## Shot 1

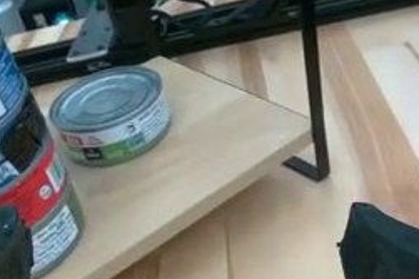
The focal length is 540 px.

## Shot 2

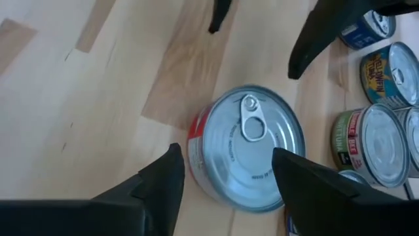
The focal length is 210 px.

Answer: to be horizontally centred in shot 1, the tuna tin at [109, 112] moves right.
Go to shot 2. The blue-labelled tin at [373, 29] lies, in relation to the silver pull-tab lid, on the right side of it in the image.
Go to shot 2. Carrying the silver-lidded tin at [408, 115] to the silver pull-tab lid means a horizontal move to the left in the frame.
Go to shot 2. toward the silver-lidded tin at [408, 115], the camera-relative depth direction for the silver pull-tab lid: farther
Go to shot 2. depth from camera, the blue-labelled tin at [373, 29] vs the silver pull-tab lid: farther
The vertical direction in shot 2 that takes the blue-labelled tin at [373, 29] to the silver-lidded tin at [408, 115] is down.
